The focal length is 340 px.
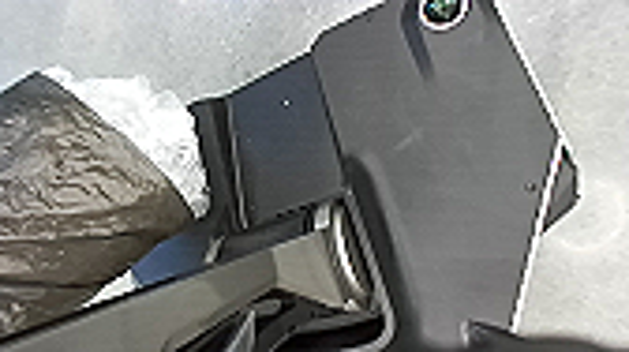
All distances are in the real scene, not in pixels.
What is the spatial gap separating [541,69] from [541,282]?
378mm

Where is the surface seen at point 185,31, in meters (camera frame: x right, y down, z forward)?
(-0.334, -0.377, 0.881)

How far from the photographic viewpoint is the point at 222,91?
0.855 meters

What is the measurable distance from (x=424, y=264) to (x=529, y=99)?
209 mm

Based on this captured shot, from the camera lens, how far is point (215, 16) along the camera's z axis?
846mm

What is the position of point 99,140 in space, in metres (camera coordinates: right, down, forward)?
(-0.244, -0.041, 0.384)

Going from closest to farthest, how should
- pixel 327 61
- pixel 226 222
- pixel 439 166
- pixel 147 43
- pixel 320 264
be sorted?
pixel 320 264, pixel 439 166, pixel 327 61, pixel 226 222, pixel 147 43

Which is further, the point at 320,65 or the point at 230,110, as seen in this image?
the point at 230,110

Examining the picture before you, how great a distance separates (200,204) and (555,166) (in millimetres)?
412

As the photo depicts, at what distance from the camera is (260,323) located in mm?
271

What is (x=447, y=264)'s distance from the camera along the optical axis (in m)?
0.370

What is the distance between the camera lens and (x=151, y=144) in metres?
0.410

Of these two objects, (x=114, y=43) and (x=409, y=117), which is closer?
(x=409, y=117)

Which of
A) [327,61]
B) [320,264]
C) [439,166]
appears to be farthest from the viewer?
[327,61]

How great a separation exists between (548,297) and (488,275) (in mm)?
359

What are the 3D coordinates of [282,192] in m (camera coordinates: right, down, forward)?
(-0.046, 0.025, 0.506)

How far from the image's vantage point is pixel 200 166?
0.453 metres

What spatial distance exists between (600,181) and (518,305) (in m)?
0.377

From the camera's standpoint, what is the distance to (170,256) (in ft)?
1.820

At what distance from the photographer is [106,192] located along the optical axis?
14.52 inches

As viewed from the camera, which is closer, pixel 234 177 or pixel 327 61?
pixel 327 61

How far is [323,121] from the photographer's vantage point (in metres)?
0.482

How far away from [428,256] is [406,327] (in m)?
0.082
